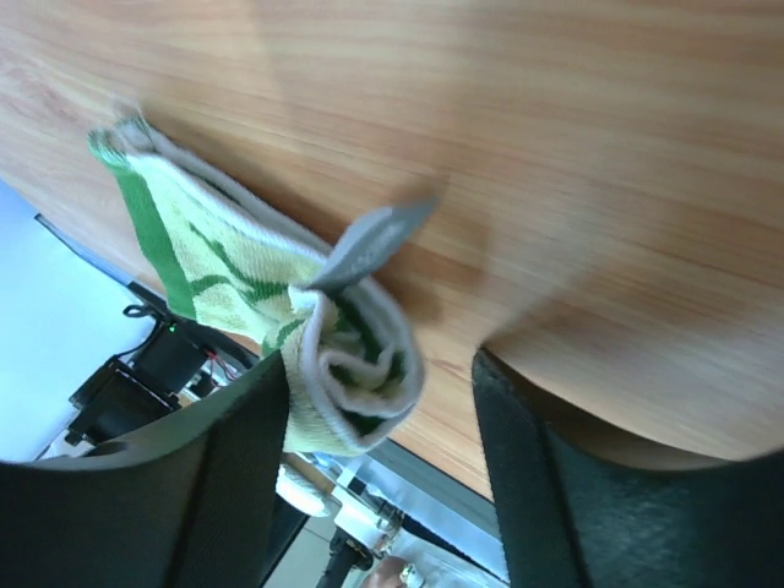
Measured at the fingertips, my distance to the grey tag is forty-eight millimetres.
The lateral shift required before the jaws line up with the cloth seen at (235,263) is fifty-one millimetres to the left.
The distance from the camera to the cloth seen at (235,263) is one hundred sixty-five millimetres.
